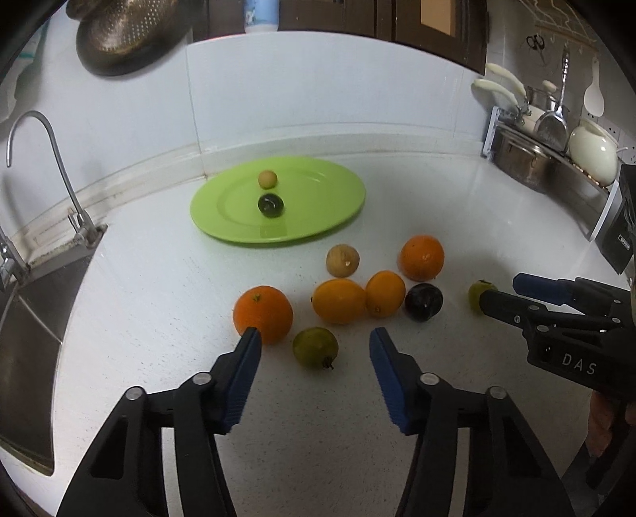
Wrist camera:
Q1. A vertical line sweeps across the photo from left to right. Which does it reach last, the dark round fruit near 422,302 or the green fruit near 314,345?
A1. The dark round fruit

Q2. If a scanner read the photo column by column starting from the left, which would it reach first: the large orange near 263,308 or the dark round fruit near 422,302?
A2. The large orange

